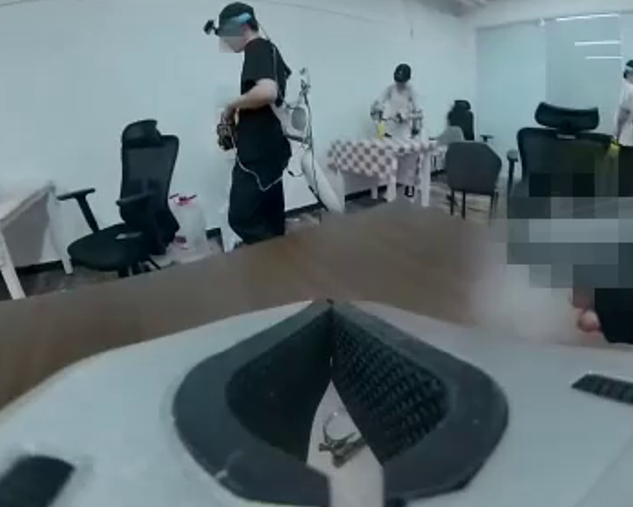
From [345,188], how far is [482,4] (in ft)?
11.797

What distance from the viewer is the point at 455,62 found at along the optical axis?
3267mm

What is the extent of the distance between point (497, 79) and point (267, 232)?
412.7cm

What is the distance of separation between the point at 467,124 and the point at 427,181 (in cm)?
199.8

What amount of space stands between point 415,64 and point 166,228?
3428mm

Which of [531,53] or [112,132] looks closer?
[112,132]

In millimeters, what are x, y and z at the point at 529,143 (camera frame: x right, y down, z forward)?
(1188, -529, 1200)

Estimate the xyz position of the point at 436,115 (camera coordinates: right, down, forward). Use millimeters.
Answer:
(1764, -1897, 3409)

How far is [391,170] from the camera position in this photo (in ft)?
6.798

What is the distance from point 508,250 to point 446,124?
3852mm

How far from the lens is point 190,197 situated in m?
1.888

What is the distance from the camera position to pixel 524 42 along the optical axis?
8.185 ft

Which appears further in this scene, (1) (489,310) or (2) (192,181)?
(2) (192,181)

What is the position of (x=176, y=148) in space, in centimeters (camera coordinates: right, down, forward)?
(-84.7, -57.8, 145.7)

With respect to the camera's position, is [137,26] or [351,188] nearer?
[137,26]

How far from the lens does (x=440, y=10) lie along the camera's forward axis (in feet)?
9.069

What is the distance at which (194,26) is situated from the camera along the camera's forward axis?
1587 mm

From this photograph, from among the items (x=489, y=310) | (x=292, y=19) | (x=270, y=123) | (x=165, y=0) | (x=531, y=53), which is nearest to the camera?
(x=489, y=310)

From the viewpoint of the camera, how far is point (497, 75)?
3.052m

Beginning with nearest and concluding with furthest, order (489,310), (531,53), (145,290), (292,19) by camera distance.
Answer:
(489,310) < (145,290) < (292,19) < (531,53)

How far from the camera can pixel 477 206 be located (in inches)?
105.17

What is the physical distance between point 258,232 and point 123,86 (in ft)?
5.124

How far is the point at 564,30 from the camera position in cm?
199.2
